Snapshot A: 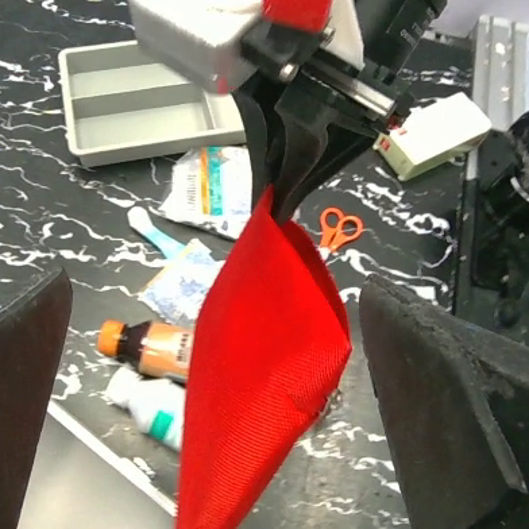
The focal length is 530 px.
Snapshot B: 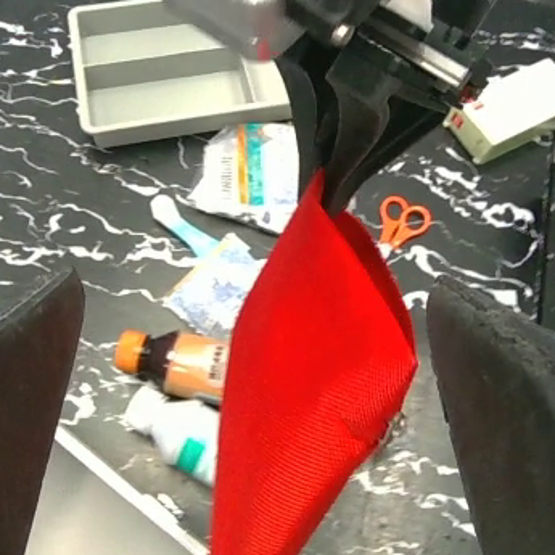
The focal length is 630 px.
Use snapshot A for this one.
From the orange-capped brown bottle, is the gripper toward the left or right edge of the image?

right

